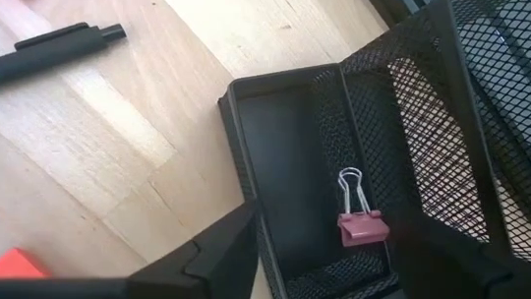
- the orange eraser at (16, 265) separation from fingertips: 12.4 centimetres
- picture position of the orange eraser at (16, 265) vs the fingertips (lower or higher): Lower
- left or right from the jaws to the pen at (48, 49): Left
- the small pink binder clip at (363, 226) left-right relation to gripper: Right
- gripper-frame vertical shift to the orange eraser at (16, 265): Down 2.8 centimetres
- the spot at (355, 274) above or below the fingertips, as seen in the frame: Below
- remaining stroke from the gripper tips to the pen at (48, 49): 4.5 centimetres
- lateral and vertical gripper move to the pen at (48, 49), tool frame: Left 11.1 centimetres, then up 5.4 centimetres
